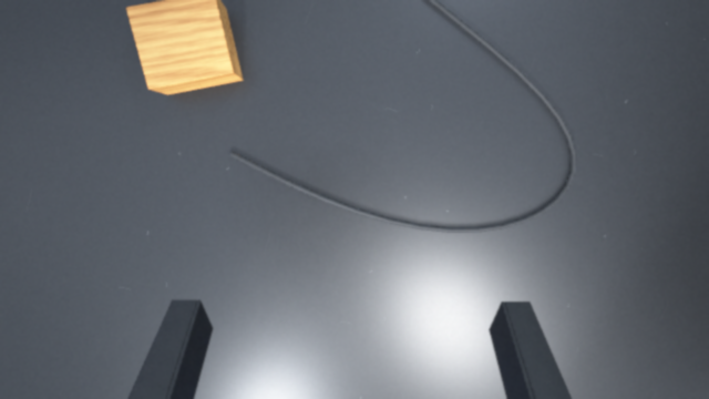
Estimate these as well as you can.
the block at (x=184, y=44)–point (x=340, y=385) distance = 26.9 cm
distance camera to the block at (x=184, y=44) = 24.8 cm
lens-to-point (x=677, y=38) distance = 30.9 cm
